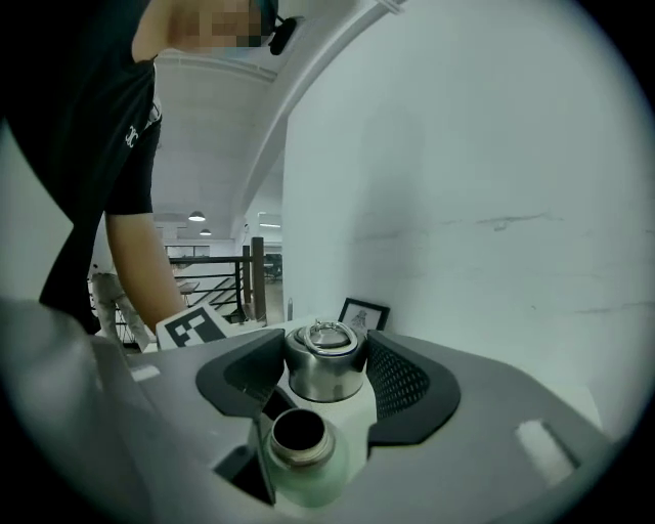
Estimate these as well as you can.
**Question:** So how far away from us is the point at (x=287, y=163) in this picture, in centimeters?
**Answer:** 87.6 centimeters

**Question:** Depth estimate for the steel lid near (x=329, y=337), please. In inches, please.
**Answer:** 3.2 inches

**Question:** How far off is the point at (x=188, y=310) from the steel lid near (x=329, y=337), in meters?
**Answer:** 0.160 meters

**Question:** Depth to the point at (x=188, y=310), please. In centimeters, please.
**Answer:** 13.0 centimeters

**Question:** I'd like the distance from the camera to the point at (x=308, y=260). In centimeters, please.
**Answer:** 66.0 centimeters

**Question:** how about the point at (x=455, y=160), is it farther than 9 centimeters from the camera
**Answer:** Yep

